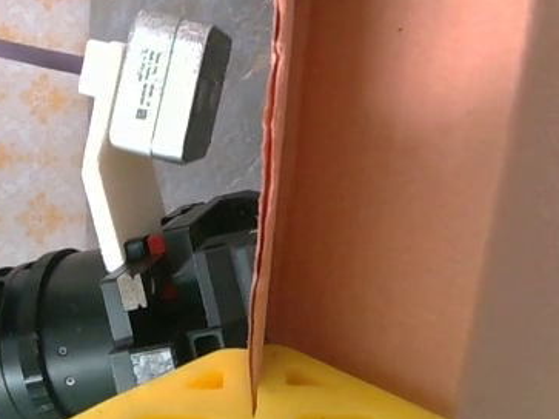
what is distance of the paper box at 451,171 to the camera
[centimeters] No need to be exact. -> about 8 centimeters
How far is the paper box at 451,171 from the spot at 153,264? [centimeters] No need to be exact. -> about 11 centimeters
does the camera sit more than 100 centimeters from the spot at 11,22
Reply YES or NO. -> NO
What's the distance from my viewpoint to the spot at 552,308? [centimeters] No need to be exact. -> about 9 centimeters
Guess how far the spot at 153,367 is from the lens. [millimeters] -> about 155 millimeters
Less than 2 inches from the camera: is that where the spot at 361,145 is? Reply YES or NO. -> NO
